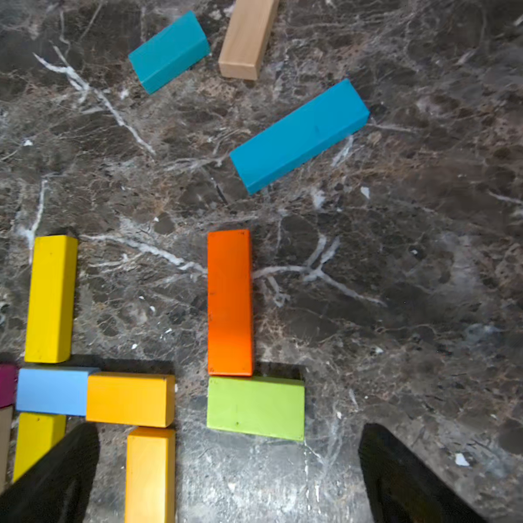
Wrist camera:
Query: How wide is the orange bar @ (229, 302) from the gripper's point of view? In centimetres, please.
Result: 2.9 cm
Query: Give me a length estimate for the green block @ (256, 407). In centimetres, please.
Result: 6.0 cm
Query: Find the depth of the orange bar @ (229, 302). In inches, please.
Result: 7.6 in
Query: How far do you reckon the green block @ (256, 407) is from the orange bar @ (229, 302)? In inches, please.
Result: 2.4 in
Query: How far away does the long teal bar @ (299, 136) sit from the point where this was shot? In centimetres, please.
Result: 19.8 cm
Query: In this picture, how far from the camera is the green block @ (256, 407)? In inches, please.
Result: 7.1 in
